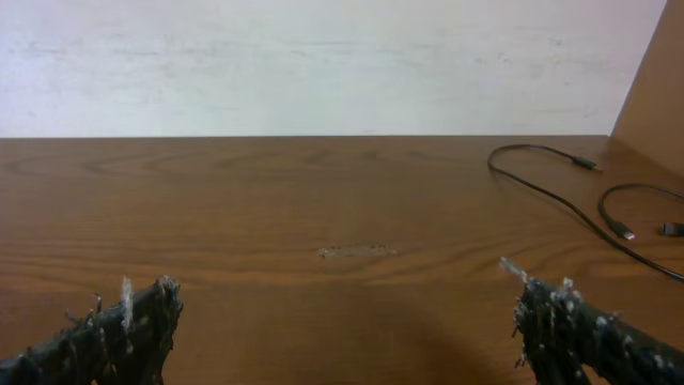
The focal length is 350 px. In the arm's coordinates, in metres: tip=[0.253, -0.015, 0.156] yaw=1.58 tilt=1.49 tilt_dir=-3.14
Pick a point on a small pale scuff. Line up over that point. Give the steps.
Small pale scuff: pixel (358, 253)
Going straight down, the gripper lands: below the image
Error right in the image: about 0.019 m
Error up in the image: about 0.217 m
Image right, in the arm's axes = (cos(yaw), sin(yaw)) = (cos(1.58), sin(1.58)) = (-0.009, 1.000)
Image up, in the arm's axes = (-sin(yaw), cos(yaw)) = (-1.000, -0.009)
Move = error right * image right + error up * image up = 0.019 * (-0.009, 1.000) + 0.217 * (-1.000, -0.009) = (-0.217, 0.017) m
New position = tip + move = (0.253, -0.015) + (-0.217, 0.017) = (0.036, 0.002) m
Length of the move = sqrt((-0.217)^2 + 0.017^2) = 0.218 m
Already lined up (within 0.02 m)? 0.218 >= 0.02, so no
